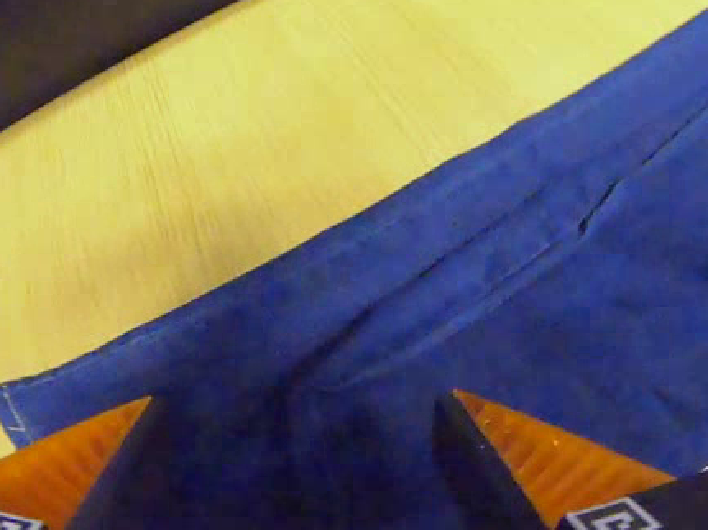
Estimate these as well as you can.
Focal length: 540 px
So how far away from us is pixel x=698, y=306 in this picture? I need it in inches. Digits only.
7.9
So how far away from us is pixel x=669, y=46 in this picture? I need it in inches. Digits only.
9.3
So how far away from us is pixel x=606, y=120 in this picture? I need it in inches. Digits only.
9.2
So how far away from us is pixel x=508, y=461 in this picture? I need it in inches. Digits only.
4.6
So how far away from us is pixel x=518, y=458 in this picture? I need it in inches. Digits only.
4.7
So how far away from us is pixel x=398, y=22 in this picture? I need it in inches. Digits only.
11.0
